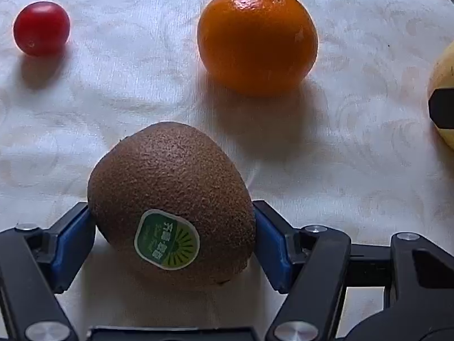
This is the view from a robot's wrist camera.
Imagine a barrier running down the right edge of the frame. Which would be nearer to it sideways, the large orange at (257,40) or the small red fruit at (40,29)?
the large orange

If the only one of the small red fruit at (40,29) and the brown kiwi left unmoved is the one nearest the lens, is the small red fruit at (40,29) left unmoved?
no

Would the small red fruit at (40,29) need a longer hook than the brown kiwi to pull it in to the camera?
yes

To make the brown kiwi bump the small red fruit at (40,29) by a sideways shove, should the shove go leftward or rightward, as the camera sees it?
leftward

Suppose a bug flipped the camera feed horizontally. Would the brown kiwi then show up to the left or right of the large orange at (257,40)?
right

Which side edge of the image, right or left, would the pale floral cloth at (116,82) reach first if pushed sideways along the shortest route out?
left

